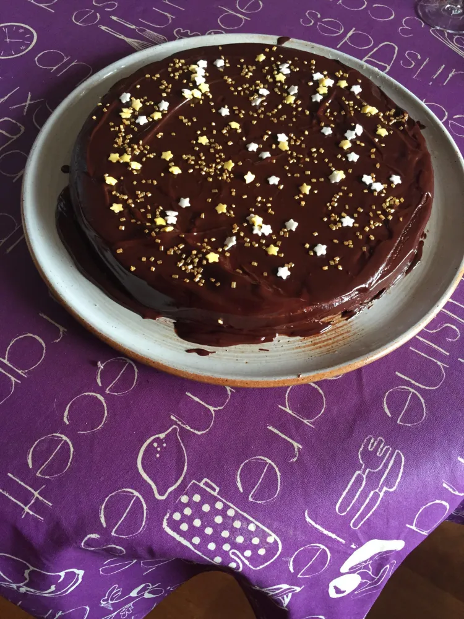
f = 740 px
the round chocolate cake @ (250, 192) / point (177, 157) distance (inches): 2
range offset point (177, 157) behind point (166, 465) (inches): 3
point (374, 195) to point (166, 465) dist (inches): 9
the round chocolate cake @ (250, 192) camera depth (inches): 19
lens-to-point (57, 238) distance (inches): 19
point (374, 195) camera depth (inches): 19
